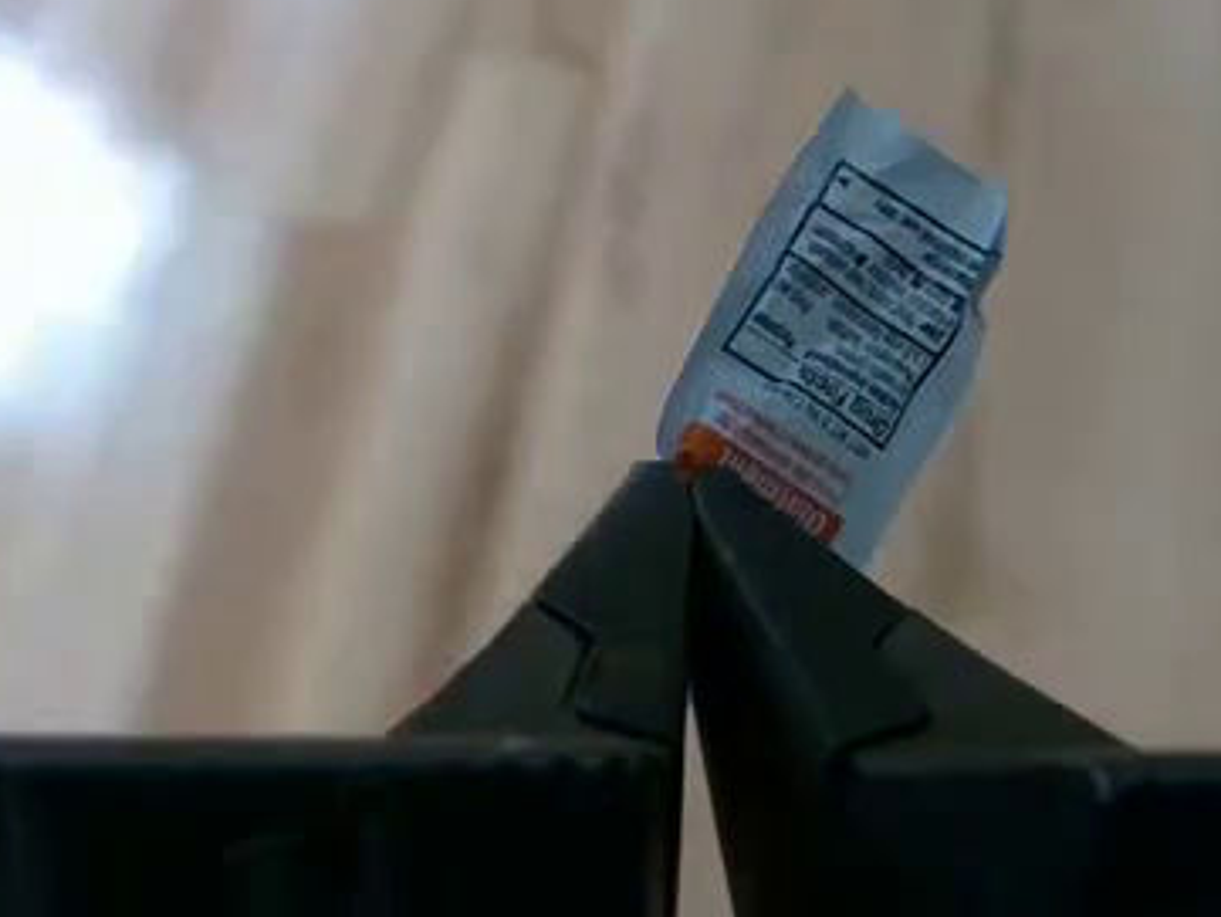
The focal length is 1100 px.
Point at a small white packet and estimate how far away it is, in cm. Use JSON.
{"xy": [843, 333], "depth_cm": 11.1}
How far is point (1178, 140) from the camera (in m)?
0.220
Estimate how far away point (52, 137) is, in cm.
34.6
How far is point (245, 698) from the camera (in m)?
0.254
